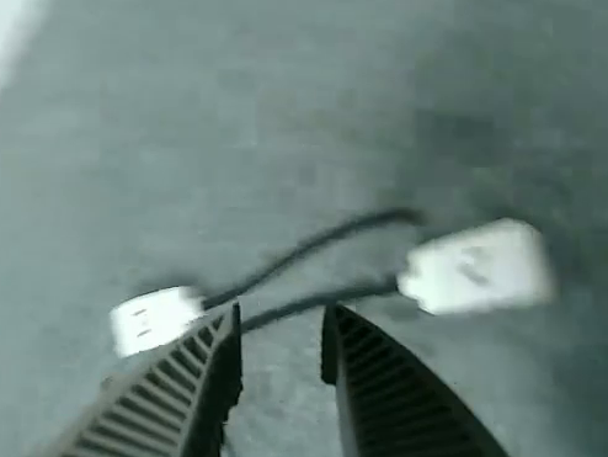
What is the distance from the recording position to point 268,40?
12.13 inches

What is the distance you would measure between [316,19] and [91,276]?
212 millimetres

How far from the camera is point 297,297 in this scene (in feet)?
0.933

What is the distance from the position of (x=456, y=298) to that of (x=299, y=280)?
0.087m

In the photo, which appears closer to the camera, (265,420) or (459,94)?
(459,94)

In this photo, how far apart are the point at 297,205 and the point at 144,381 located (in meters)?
0.195

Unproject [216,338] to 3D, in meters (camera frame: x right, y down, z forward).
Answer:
(-0.018, 0.023, 0.114)

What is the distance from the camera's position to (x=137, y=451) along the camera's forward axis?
0.083 m

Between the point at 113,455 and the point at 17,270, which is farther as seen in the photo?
the point at 17,270

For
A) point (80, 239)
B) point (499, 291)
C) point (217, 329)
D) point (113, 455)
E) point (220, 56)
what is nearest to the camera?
point (113, 455)

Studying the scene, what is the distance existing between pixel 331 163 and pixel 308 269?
55 mm

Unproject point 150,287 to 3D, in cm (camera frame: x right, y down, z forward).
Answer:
(-9.2, 3.6, 33.3)

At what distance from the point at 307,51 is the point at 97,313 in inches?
8.15

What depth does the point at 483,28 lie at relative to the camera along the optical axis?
0.825ft

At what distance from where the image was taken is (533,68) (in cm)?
24.0

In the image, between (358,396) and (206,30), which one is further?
(206,30)

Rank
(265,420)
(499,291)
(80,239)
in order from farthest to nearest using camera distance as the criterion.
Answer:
(80,239) → (265,420) → (499,291)

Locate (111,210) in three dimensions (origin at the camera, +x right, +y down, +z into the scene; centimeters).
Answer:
(-12.3, -1.2, 35.4)

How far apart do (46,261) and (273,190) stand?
0.186 metres

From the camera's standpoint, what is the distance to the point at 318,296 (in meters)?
0.279

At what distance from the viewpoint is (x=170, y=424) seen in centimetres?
8.9

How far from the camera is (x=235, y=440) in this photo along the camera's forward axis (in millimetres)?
297

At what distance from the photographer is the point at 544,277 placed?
0.231 meters
